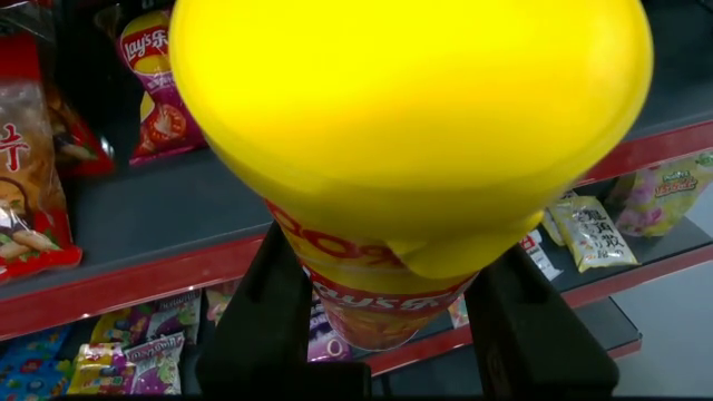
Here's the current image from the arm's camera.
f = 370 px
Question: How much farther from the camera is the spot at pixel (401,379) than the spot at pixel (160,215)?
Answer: 61.5 cm

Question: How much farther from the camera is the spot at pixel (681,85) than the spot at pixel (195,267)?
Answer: 13.2 cm

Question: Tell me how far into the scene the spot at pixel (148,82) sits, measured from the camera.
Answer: 42.0 cm

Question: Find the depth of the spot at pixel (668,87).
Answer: 47.9 cm

